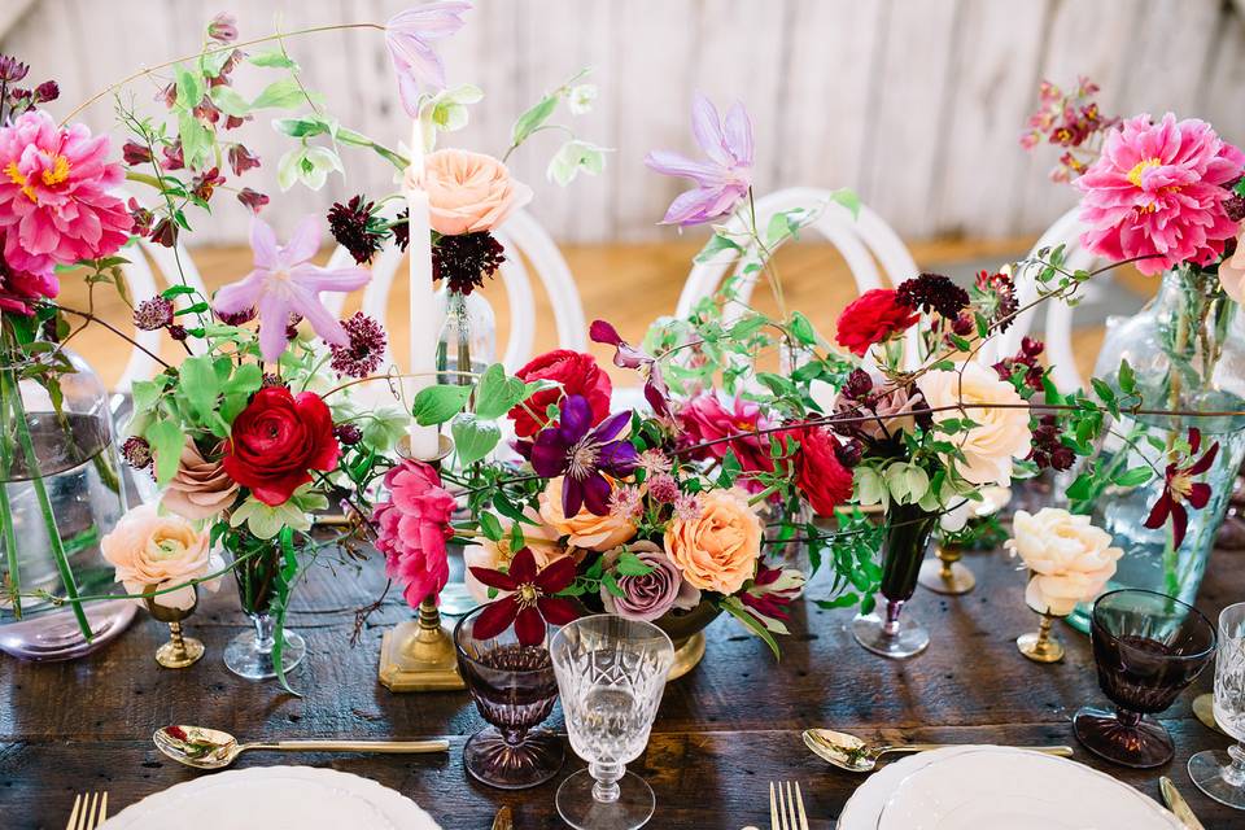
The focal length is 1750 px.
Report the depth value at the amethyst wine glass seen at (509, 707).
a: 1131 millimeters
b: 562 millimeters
a
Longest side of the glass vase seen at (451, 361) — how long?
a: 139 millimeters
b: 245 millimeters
b
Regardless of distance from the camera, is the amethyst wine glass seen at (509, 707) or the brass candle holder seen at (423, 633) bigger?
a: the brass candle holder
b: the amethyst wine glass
a
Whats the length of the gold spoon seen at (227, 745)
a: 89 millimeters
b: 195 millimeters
b
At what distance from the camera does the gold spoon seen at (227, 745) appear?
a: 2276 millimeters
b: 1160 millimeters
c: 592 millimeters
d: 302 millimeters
b
